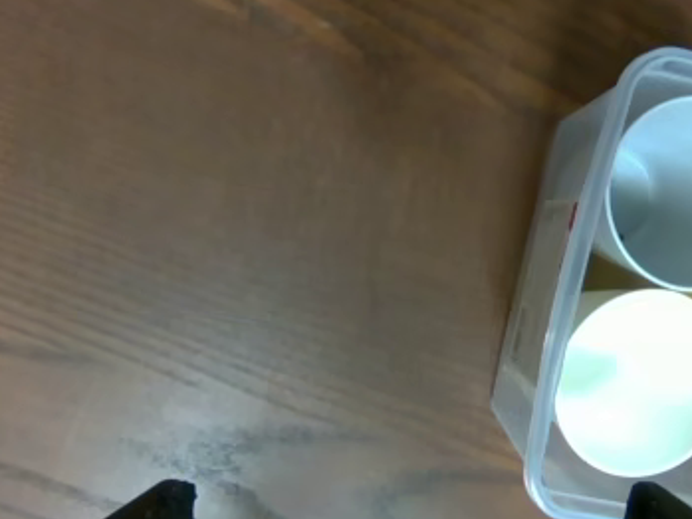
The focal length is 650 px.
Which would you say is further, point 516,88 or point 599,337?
point 516,88

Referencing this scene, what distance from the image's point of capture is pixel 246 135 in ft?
1.056

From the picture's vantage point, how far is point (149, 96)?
0.318 metres

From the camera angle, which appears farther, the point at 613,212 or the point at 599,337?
the point at 613,212

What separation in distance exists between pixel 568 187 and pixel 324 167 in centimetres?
11.8

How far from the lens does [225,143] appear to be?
32.2 centimetres

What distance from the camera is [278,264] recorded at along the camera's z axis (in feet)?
1.073

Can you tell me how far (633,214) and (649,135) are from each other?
5.3 cm

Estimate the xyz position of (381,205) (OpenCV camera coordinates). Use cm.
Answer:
(1.9, -2.7, 32.8)

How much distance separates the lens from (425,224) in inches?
12.97

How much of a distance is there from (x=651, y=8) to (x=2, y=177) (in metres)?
0.332

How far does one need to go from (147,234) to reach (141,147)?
1.64 inches

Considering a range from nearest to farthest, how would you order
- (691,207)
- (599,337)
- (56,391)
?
(599,337) < (691,207) < (56,391)

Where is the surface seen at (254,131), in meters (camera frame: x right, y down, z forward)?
(-0.044, -0.062, 0.322)

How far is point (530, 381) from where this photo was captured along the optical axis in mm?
250

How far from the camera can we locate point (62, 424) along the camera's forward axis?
327mm

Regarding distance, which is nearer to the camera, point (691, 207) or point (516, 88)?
point (691, 207)

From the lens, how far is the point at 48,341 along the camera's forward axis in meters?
0.324

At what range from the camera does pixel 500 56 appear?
0.325 m

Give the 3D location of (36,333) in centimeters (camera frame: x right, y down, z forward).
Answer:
(-14.9, 3.6, 32.4)

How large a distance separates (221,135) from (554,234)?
0.165 metres

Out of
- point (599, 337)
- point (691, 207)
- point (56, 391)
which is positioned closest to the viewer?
point (599, 337)

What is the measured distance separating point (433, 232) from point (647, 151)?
11.3 cm
